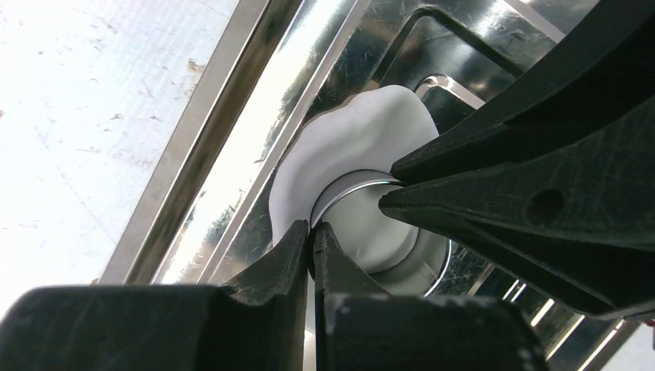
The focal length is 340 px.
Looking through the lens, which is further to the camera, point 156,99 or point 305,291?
point 156,99

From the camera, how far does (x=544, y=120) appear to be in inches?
3.16

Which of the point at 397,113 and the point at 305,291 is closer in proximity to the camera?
the point at 305,291

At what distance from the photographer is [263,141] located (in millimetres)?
157

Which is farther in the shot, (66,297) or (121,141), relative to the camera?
(121,141)

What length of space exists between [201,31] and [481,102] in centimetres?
13.1

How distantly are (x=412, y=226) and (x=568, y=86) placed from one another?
10.4 cm

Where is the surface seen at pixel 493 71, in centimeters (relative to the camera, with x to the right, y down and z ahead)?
(7.8, -5.5, 15.3)

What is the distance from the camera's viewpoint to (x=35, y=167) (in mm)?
155

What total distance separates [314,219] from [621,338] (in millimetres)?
199

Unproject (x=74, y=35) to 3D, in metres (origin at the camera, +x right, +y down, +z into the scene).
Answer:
(-0.108, -0.067, 0.142)

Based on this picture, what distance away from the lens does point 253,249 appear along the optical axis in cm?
16.9

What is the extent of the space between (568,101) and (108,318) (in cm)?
8.9

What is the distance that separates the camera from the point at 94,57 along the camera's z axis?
14.5 cm

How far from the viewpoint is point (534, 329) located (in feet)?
0.62

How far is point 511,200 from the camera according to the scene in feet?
0.24

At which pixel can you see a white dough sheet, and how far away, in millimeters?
(363, 131), 146 millimeters

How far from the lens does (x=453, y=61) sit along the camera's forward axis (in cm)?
15.1
